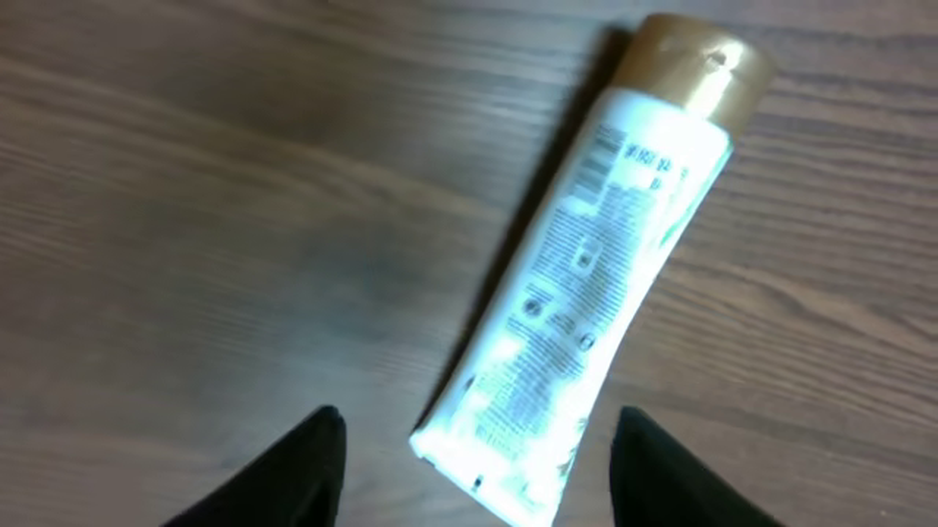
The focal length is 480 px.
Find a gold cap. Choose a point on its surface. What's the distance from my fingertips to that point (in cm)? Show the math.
Where the fingertips would meet: at (465, 432), depth ≈ 9.5 cm
Gold cap: at (689, 65), depth ≈ 14.4 cm
Forward = object depth - fingertip depth = 14.4 - 9.5 = 4.9 cm
Right of the fingertips ≈ 6.8 cm
Down from the fingertips ≈ -9.5 cm
Distance = √(forward² + right² + down²) = √(4.9² + 6.8² + (-9.5)²) = 12.7 cm
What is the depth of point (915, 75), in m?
0.194
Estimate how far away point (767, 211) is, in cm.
21.1
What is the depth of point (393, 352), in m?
0.225
